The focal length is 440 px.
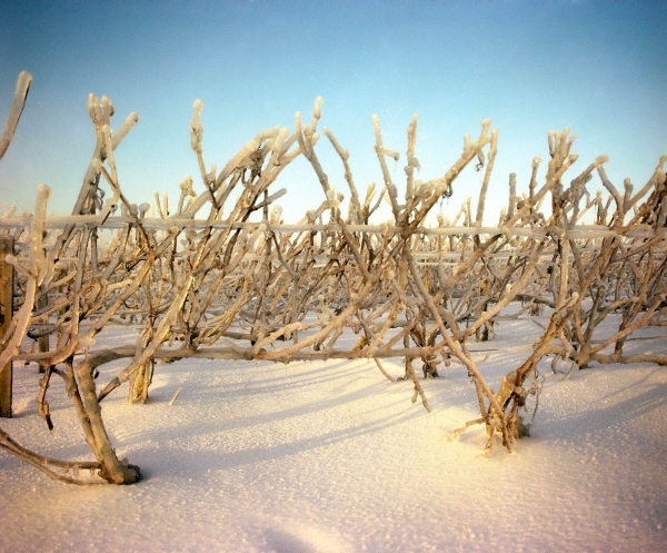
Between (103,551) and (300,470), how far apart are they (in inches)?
31.8

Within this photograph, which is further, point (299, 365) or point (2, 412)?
point (299, 365)

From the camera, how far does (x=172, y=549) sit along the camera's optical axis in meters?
1.22

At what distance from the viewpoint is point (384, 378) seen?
360 cm

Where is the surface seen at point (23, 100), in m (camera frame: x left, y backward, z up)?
(0.70, -0.99, 0.40)

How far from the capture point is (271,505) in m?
1.52

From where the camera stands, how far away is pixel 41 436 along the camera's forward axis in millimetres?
2232

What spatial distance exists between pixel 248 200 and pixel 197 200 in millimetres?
174

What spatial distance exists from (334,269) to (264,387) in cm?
133

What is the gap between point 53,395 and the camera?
3.06m

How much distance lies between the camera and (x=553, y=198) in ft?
5.39

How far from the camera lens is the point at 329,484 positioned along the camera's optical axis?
169 centimetres

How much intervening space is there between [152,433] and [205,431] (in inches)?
10.3

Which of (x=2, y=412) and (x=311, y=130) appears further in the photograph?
(x=2, y=412)

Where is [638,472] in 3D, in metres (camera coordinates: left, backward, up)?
(-1.18, -1.69, -0.75)

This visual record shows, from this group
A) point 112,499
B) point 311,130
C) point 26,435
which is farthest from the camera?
point 26,435

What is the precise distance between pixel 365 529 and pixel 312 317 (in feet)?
31.1

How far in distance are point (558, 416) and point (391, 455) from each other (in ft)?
3.72

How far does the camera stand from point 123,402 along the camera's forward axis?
2910mm

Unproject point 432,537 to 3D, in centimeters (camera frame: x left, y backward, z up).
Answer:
(-30, -132, -78)

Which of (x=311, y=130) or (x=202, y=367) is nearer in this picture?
(x=311, y=130)

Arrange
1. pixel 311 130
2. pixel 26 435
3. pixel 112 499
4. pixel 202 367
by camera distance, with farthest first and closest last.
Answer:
pixel 202 367, pixel 26 435, pixel 112 499, pixel 311 130

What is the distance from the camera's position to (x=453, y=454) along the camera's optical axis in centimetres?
198
